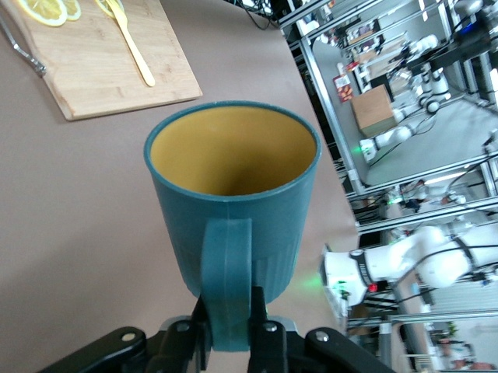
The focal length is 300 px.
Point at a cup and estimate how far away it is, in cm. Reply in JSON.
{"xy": [232, 163], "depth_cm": 17.6}
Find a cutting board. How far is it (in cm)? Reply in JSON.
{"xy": [92, 78], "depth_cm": 43.3}
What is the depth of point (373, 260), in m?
1.012
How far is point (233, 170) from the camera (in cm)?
17.9
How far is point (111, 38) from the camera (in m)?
0.487
